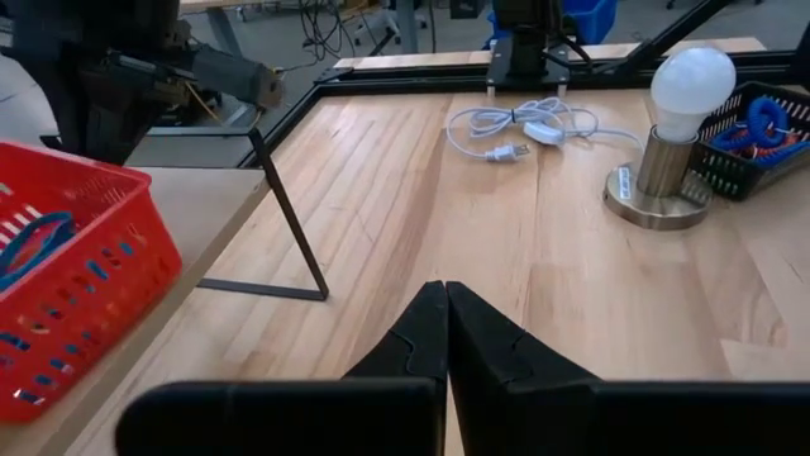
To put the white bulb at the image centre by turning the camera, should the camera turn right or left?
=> right
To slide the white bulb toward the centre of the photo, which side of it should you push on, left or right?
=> right
